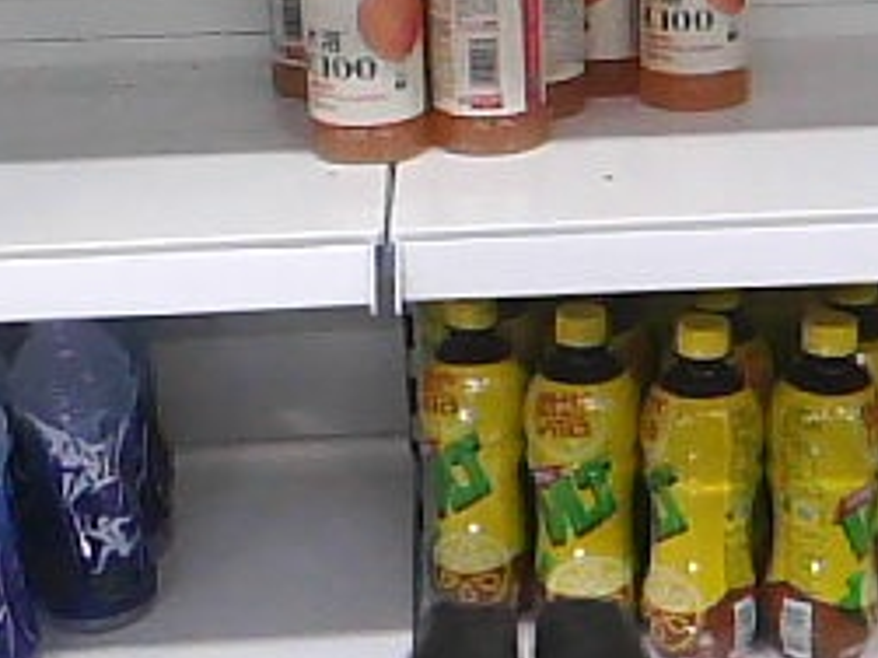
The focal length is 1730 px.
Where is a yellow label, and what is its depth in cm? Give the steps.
Position in the image: (578, 421)
Endpoints: (536, 488), (631, 488)
Apparent span = 631 - 536 = 95 px
Physical span ≈ 5.4 cm
Distance = focal length · physical span / apparent span = 1730 · 5.4 / 95 = 98.3 cm
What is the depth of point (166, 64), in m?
1.117
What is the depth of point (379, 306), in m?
0.825
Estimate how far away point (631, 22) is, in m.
1.014
